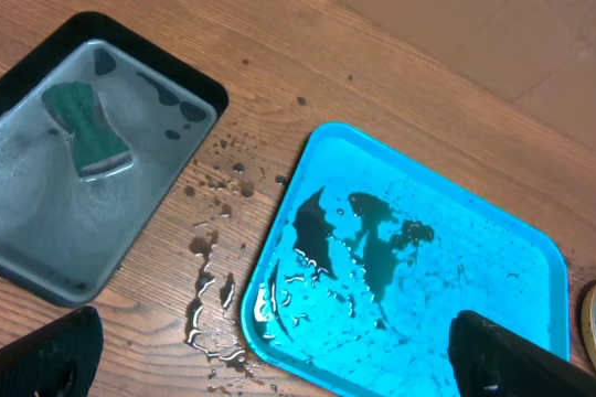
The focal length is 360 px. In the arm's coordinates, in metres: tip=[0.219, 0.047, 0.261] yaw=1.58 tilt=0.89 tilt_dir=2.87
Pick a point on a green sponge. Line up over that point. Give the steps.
Green sponge: pixel (87, 133)
Spot straight below the gripper: (180, 339)
Offset right in the image ~ -0.109 m
Offset up in the image ~ 0.180 m
Image right, in the arm's axes = (cos(yaw), sin(yaw)) = (cos(1.58), sin(1.58)) = (-0.009, 1.000)
Image up, in the arm's axes = (-sin(yaw), cos(yaw)) = (-1.000, -0.009)
Move = offset right * image right + offset up * image up = -0.109 * (-0.009, 1.000) + 0.180 * (-1.000, -0.009) = (-0.179, -0.111) m
Target = tip + move = (0.219, 0.047) + (-0.179, -0.111) = (0.040, -0.064) m
Length of the move = sqrt((-0.179)**2 + (-0.111)**2) = 0.211 m
Lined up before the move (within 0.02 m)? 0.211 >= 0.02, so no
